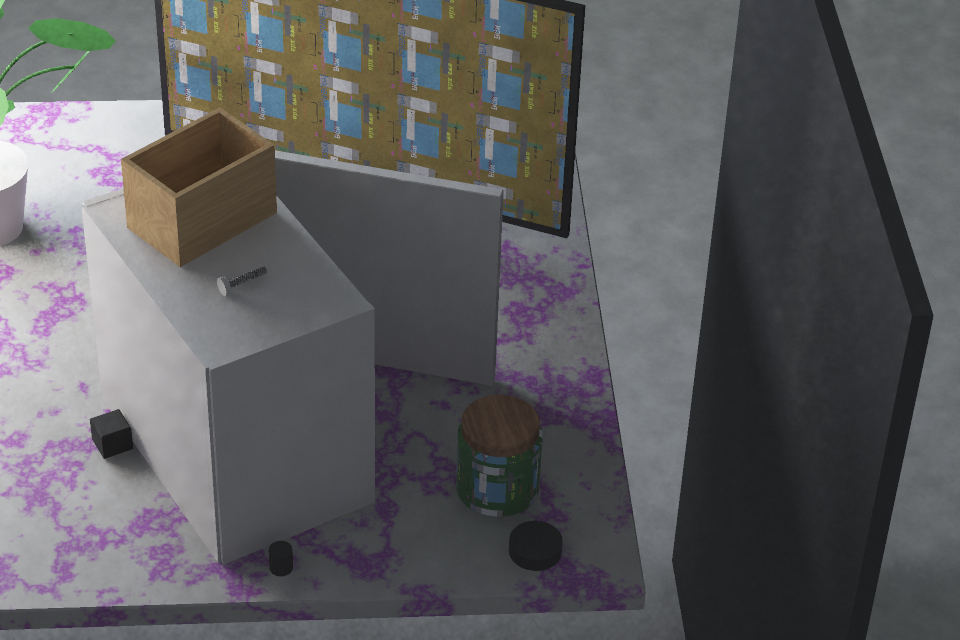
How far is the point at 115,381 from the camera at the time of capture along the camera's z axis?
247.6 cm

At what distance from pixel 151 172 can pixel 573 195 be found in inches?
26.66

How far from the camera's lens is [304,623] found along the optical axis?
137.63 inches

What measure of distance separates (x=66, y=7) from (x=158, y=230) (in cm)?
250.9

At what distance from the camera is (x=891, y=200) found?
7.359 feet

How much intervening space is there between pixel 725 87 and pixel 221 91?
6.639ft

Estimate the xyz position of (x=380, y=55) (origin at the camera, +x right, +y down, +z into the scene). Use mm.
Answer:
(-110, -292, 2576)

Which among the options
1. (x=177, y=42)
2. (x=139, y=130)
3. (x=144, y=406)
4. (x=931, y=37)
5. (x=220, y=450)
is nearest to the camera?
(x=220, y=450)

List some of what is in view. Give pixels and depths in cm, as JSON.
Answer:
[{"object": "cap", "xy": [280, 558], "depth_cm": 234.0}, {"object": "bolt", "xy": [227, 284], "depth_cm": 225.7}]

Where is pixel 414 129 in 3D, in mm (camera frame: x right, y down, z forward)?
(-74, -214, 2626)

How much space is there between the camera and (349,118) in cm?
265.0

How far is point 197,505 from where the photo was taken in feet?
7.758

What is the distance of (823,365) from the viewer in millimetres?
2494

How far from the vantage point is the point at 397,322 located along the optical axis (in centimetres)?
254.5

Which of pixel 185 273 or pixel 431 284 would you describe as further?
pixel 431 284

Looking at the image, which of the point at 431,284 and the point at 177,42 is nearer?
the point at 431,284

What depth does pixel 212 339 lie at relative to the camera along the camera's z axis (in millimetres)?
2222

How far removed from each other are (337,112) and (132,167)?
0.423m
